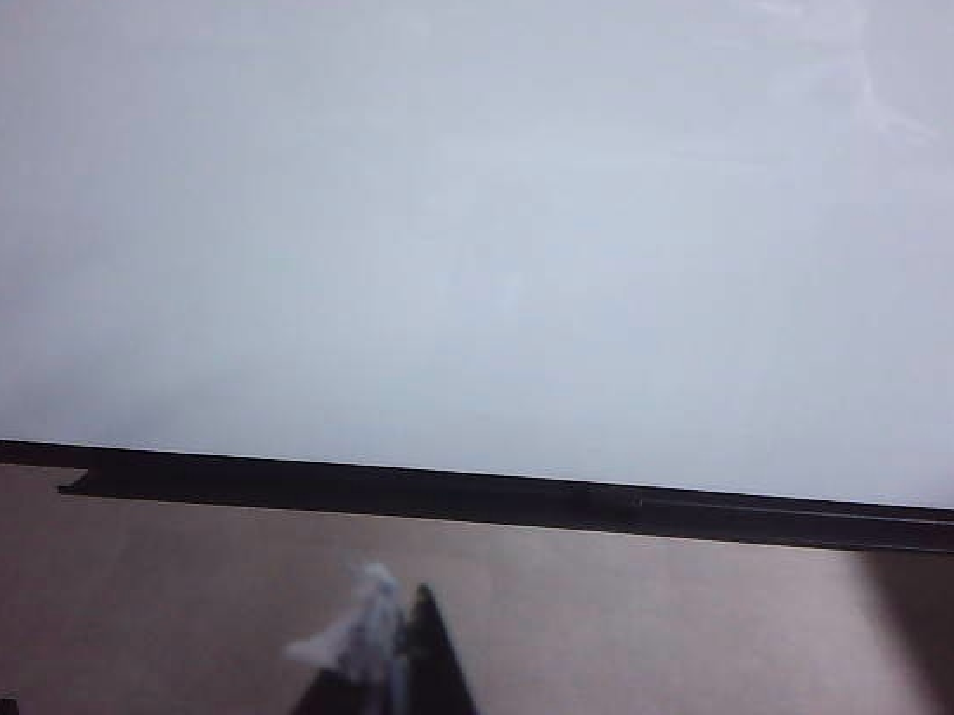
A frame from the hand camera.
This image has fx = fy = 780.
Which direction and how far sideways to align the fingertips with the large glossy white whiteboard at 534,179? Measure in cm. Just the number. Use signs: + is left. -3.5
How far in the gripper's pointing direction does the large glossy white whiteboard at 534,179 lie beyond the fingertips? Measure in cm. Just the number. 30.7
